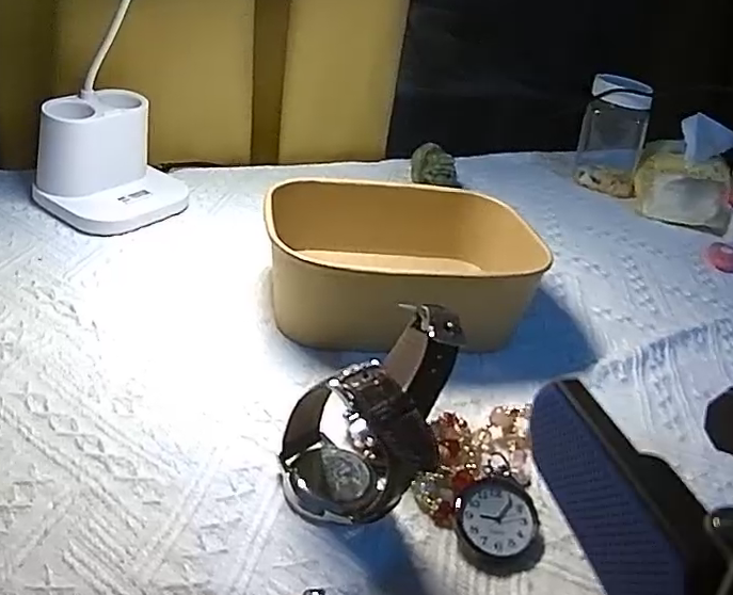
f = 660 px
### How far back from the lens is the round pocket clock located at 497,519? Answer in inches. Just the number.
10.4

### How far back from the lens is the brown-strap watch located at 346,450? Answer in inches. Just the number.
11.5

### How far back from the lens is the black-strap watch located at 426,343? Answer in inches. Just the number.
10.5

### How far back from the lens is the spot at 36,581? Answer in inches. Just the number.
7.8

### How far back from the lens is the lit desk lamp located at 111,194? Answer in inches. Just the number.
17.7

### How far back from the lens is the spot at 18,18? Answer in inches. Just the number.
17.3

